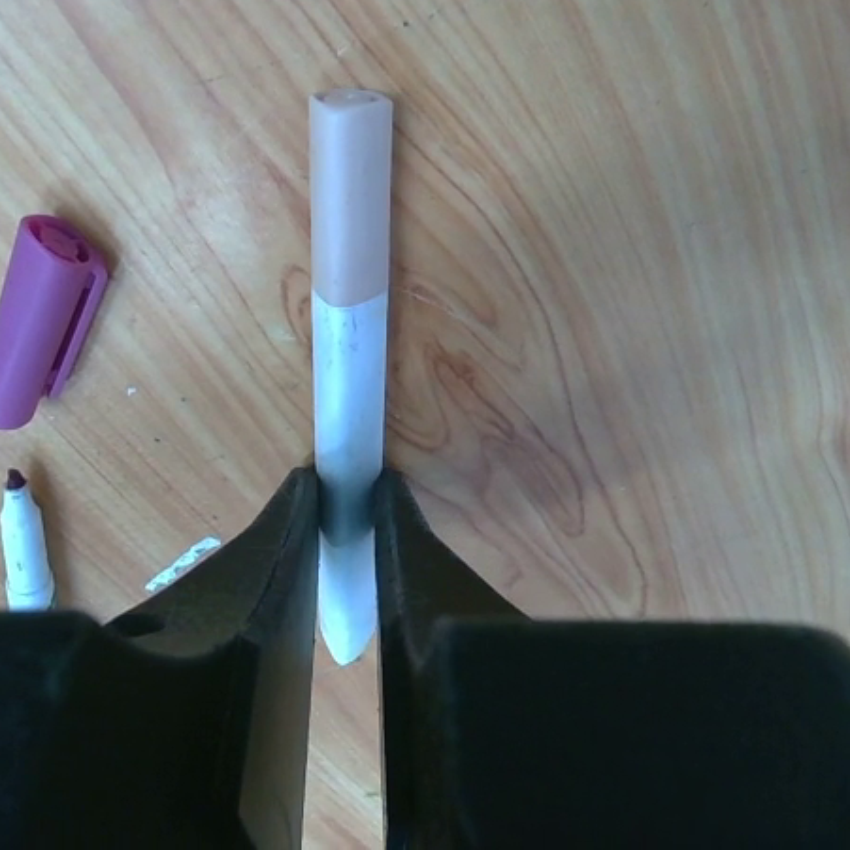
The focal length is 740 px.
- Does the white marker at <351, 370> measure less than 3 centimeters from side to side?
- Yes
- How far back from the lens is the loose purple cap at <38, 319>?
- 12.1 centimeters
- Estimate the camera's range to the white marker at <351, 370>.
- 12.3 centimeters
